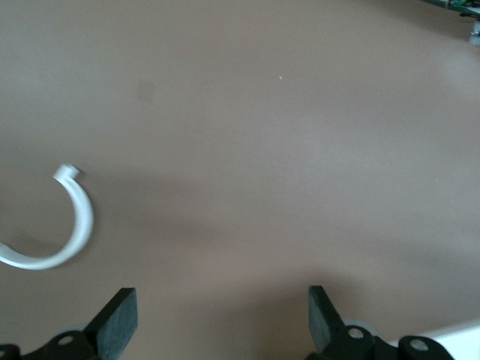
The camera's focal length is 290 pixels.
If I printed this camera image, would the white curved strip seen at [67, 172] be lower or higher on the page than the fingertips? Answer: Higher
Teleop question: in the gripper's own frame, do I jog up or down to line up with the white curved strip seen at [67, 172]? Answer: Up
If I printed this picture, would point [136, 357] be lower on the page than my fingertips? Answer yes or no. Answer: Yes
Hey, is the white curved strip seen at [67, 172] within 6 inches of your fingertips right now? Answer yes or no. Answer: No
